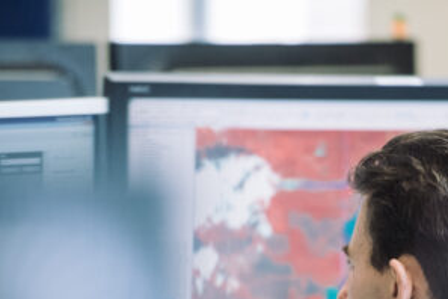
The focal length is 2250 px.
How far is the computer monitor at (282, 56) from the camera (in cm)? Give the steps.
Endpoints: (109, 56), (416, 56)
Physical size: about 37.2 cm
Apparent size = 416 - 109 = 307 px
Distance from the camera = focal length * physical size / apparent size = 2250 * 37.2 / 307 = 272.6 cm
